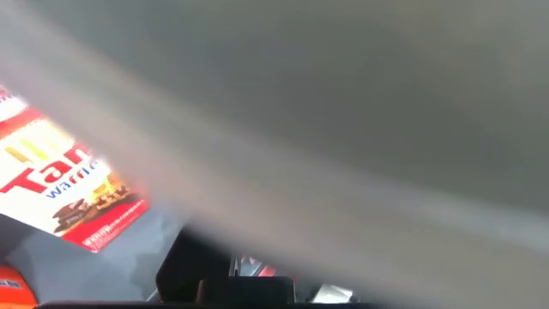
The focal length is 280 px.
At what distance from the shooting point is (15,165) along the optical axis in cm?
14.1

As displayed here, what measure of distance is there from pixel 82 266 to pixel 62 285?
1.8 cm

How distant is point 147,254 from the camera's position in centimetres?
24.3

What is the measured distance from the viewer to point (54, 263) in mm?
233

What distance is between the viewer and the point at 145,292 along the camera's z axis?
8.93 inches

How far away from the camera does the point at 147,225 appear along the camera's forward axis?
0.840 ft

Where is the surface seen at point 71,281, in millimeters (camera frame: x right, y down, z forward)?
(-165, 101, 227)

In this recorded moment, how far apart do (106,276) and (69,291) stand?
0.091 feet

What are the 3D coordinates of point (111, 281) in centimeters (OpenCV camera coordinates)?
(-13.4, 10.2, 23.0)

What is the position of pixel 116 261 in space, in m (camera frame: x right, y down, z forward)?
(-0.134, 0.088, 0.238)

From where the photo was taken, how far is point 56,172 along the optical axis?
16.1cm

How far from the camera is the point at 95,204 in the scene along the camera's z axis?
0.663 ft

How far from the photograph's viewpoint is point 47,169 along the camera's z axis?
15.6 cm

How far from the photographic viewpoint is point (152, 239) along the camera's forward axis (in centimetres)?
25.0

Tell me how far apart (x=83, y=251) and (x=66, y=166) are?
114 millimetres
